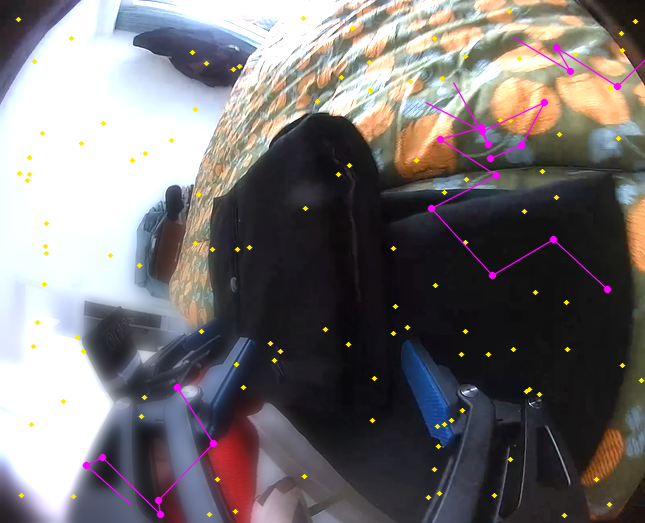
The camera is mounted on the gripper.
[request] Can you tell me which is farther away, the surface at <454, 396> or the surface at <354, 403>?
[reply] The surface at <354, 403>
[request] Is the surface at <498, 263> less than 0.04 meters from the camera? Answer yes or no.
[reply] No
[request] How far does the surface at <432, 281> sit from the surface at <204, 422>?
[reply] 0.111 meters
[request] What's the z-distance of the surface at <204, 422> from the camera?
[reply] 0.064 meters
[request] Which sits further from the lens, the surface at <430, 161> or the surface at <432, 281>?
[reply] The surface at <430, 161>
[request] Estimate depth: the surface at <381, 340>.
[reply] 0.122 meters
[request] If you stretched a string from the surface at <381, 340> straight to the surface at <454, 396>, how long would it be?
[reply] 0.055 meters
